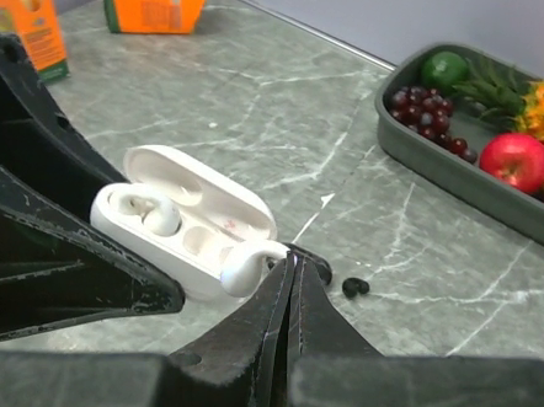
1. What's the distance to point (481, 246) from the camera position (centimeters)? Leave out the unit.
52.8
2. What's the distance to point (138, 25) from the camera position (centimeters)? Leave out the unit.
72.4
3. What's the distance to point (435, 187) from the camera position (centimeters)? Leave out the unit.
58.3
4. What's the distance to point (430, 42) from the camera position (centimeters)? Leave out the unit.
72.1
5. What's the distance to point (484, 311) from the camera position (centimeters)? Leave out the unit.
47.2
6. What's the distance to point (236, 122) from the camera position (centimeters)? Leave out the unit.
62.6
